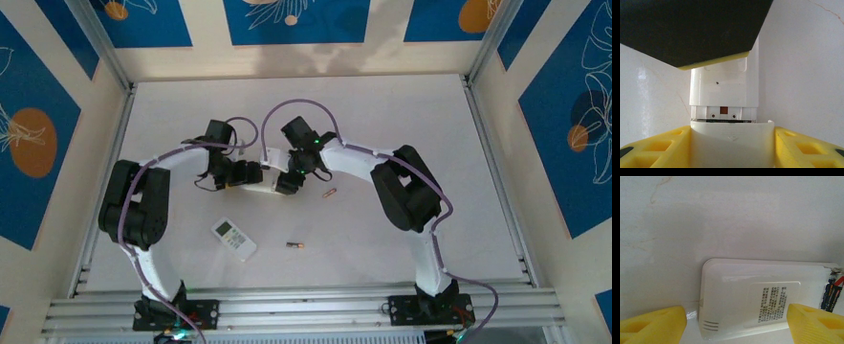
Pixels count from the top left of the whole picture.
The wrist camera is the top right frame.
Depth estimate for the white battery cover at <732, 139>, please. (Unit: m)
Estimated at 0.081 m.

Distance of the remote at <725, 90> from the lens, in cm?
I'd say 10.0 cm.

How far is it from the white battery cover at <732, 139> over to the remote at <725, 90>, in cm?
They're about 3.4 cm apart.

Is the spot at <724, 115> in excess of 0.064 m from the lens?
yes

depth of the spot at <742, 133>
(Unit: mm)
About 81 mm from the camera.

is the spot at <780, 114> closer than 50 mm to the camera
no

